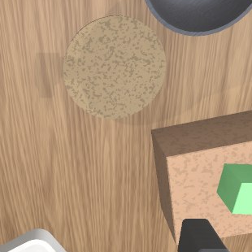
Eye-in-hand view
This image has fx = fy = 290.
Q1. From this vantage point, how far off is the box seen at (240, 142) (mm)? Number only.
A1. 247

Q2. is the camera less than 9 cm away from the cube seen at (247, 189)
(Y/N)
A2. N.

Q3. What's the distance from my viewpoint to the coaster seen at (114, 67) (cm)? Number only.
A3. 25.8

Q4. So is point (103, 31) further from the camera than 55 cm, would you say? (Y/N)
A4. N.

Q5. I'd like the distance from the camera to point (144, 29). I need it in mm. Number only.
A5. 250

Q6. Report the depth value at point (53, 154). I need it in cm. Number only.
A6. 28.7

